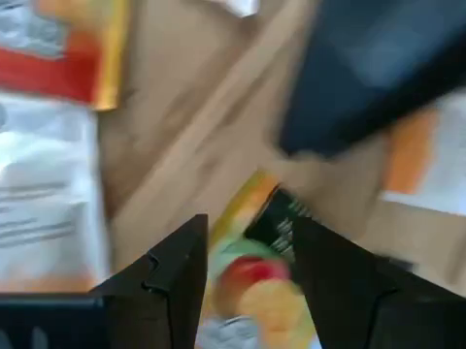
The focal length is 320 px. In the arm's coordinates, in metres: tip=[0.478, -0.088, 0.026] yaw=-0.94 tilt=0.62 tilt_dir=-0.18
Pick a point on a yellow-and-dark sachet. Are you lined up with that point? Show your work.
Yellow-and-dark sachet: pixel (257, 267)
Where the gripper would land if lowered straight down: (241, 228)
Gap right in the picture ≈ 0.005 m
Gap up in the picture ≈ -0.015 m
Picture right, in the arm's axes = (cos(yaw), sin(yaw)) = (cos(-0.94), sin(-0.94)) = (0.590, -0.808)
Picture up, in the arm's axes = (-sin(yaw), cos(yaw)) = (0.808, 0.590)
Move = gap right · picture right + gap up · picture up = 0.005 · (0.590, -0.808) + (-0.015) · (0.808, 0.590) = (-0.009, -0.013) m
Target = tip + move = (0.478, -0.088) + (-0.009, -0.013) = (0.469, -0.101) m
Length of the move = √((-0.009)² + (-0.013)²) = 0.016 m
Lined up (within 0.02 m)? 0.016 < 0.02, so yes
